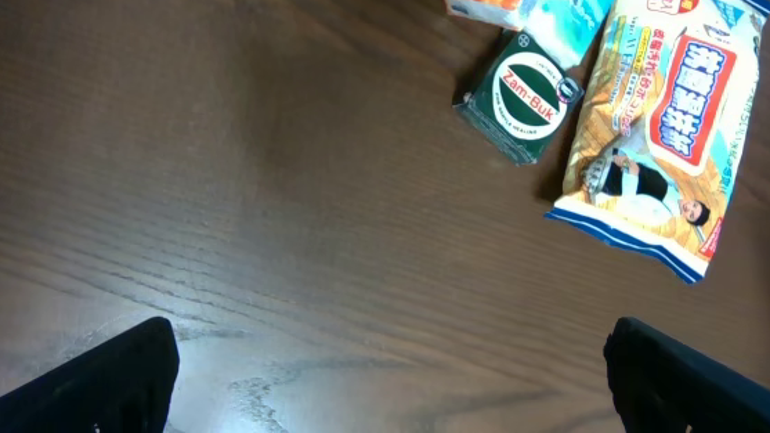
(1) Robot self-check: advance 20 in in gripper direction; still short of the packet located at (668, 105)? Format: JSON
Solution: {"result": false}
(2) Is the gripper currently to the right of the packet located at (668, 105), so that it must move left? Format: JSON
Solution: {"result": false}
